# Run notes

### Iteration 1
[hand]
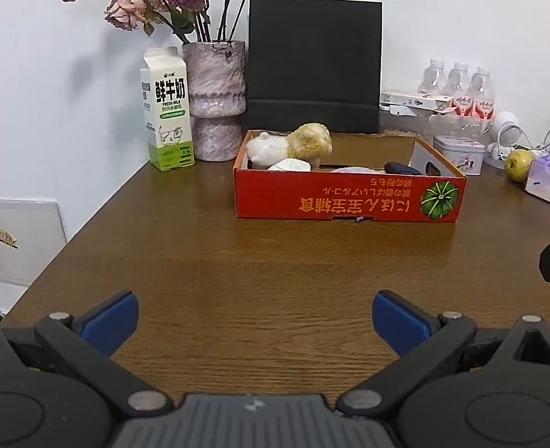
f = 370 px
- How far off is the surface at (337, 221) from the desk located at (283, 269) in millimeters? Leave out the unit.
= 137
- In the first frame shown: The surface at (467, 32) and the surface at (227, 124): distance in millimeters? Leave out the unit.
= 593
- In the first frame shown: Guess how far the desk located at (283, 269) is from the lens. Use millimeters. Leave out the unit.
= 404

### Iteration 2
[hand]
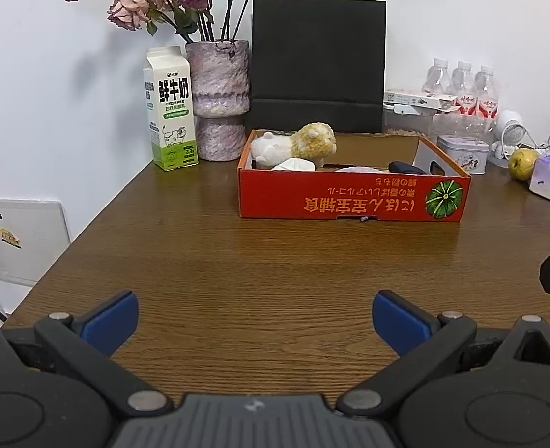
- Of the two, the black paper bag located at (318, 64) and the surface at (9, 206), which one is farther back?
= surface at (9, 206)
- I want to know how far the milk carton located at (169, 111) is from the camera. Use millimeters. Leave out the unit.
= 640
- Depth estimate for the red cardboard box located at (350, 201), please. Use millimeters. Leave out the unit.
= 488
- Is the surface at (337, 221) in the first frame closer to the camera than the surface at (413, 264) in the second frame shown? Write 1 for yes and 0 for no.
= 0
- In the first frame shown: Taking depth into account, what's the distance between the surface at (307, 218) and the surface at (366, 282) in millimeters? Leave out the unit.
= 151
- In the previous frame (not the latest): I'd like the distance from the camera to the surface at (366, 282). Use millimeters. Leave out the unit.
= 383
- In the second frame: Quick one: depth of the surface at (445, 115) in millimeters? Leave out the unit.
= 721
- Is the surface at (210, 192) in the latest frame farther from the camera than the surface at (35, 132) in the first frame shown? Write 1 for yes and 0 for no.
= 0
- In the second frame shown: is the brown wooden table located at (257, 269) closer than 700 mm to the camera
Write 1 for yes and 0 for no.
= 1
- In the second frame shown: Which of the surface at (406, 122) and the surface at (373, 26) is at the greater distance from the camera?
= surface at (406, 122)
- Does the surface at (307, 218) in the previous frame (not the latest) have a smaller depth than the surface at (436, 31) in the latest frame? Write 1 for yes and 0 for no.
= 1
